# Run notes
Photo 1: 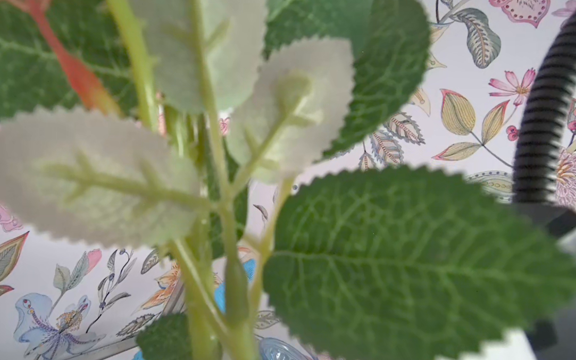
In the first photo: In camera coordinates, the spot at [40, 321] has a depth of 449 millimetres.
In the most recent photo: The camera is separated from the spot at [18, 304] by 403 millimetres.
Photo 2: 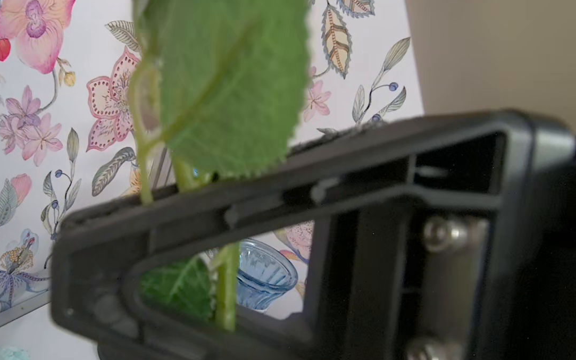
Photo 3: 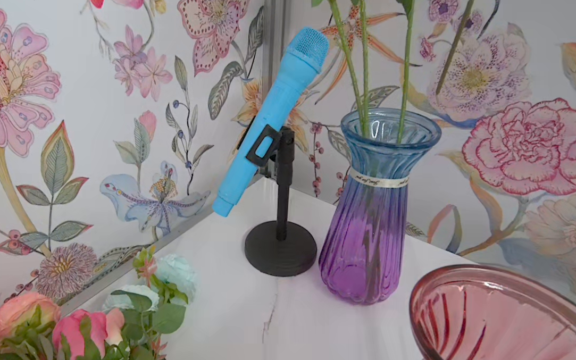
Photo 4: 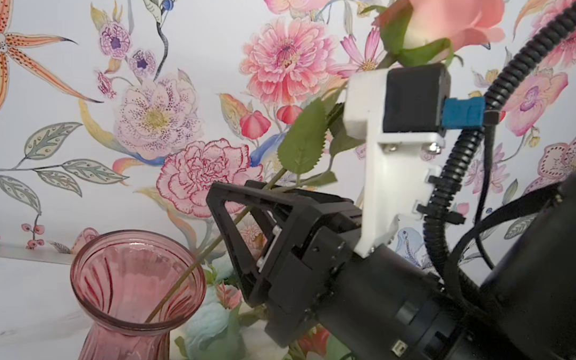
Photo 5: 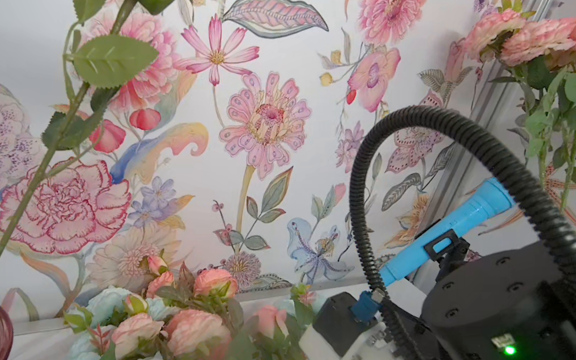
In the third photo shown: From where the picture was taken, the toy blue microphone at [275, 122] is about 438 millimetres away.
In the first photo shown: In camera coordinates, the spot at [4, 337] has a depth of 405 millimetres.
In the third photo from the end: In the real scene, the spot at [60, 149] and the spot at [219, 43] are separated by 305 millimetres, point to point.
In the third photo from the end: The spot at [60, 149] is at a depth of 397 millimetres.
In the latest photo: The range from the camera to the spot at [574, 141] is 565 millimetres.
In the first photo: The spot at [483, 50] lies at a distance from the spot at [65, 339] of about 832 millimetres.
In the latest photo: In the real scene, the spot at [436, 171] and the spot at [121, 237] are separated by 656 millimetres, point to point.
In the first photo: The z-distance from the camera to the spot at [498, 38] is 689 millimetres.
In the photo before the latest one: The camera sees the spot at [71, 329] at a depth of 402 millimetres.
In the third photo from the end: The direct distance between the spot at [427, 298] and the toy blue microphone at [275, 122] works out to 266 millimetres.
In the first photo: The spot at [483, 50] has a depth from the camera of 693 millimetres.
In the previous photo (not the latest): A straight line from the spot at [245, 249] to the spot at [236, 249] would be 6 millimetres long.
